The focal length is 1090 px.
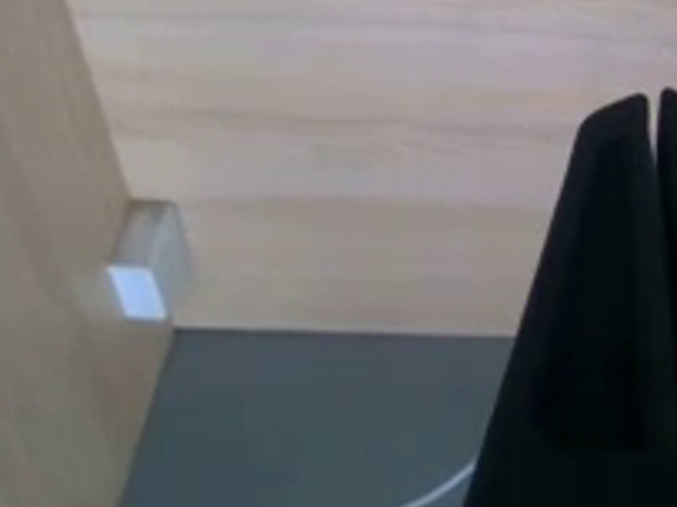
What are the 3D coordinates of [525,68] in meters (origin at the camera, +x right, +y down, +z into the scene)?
(0.152, -0.154, 0.917)

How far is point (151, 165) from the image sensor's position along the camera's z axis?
1.066 meters

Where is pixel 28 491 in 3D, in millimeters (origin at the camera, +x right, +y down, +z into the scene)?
(-237, 185, 950)

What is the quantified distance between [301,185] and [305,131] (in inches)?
2.66

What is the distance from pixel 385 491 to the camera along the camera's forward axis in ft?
3.633

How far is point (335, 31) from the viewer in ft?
3.016

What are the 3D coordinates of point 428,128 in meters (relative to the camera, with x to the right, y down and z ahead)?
(0.077, -0.109, 0.988)

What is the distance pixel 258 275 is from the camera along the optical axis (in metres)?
1.170

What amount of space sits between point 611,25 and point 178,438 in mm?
599

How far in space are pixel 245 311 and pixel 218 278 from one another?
0.183 feet

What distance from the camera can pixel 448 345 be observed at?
1187 millimetres

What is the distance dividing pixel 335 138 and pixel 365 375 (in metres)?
0.284

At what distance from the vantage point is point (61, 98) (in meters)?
0.940

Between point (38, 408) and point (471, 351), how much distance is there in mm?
443

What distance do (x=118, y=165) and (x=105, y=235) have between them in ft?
0.213

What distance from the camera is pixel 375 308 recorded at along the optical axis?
1188 mm

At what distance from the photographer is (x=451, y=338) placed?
119.5cm

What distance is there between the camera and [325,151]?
1027mm
